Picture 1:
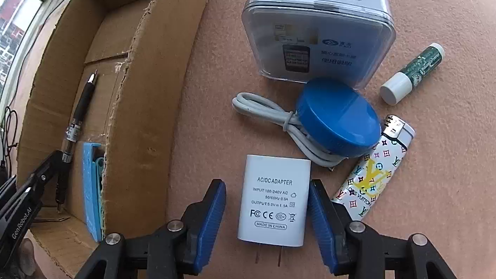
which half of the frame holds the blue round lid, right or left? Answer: right
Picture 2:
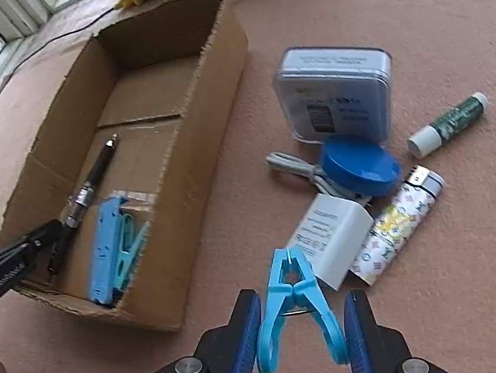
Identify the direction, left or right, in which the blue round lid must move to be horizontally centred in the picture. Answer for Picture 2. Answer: left
